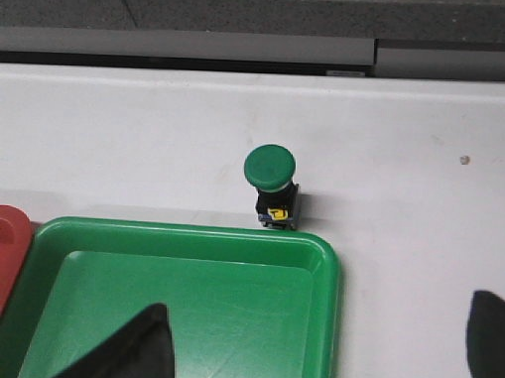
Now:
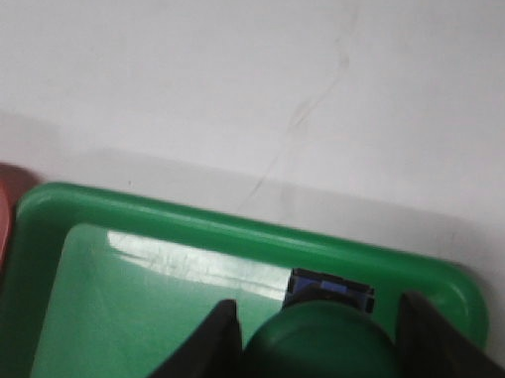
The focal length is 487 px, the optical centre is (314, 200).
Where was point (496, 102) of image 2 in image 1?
[341, 153]
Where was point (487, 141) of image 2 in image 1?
[338, 174]
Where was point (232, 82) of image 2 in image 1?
[180, 160]
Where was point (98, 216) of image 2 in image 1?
[89, 238]
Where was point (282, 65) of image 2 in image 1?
[211, 148]
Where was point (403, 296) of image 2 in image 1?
on the gripper
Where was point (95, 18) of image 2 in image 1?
[95, 136]
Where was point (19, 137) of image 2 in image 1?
[39, 205]
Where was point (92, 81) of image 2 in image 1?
[91, 169]
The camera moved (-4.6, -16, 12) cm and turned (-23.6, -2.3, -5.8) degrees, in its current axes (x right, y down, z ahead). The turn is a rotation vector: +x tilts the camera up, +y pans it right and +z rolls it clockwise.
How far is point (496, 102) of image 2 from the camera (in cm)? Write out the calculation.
Same point in image 1: (341, 153)
Lens distortion: small
With the camera's turn undone = (341, 153) rotated by (23.6, 2.3, 5.8) degrees = (383, -67)
Parallax in y = -67 - 102 = -169 px
Pixels from centre = -67 - 200 = -267 px
Depth = (focal length × move down - pixels from centre × move ahead) / parallax = (487 × (-16) - (-267) × 12) / (-169) = (-7792 - (-3204)) / (-169) = -4588 / (-169) = 27.1 cm
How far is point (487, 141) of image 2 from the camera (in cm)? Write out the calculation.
Same point in image 1: (338, 174)
Lens distortion: small
With the camera's turn undone = (338, 174) rotated by (23.6, 2.3, 5.8) degrees = (376, -40)
Parallax in y = -40 - 141 = -181 px
Pixels from centre = -40 - 200 = -240 px
Depth = (focal length × move down - pixels from centre × move ahead) / parallax = (487 × (-16) - (-240) × 12) / (-181) = (-7792 - (-2880)) / (-181) = -4912 / (-181) = 27.1 cm
